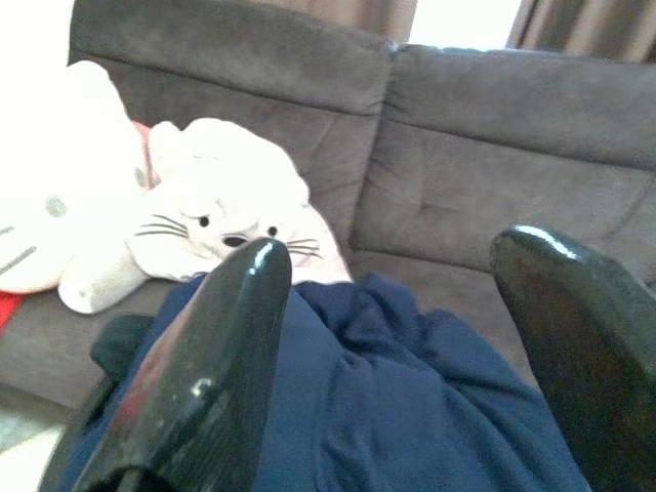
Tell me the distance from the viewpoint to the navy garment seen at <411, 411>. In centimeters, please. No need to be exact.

around 22 cm

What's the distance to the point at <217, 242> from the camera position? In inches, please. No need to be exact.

around 28 in

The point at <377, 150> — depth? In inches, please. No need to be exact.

around 40 in

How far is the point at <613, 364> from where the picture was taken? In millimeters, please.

around 62 mm

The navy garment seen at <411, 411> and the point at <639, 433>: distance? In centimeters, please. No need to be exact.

around 17 cm

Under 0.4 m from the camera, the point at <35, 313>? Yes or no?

no

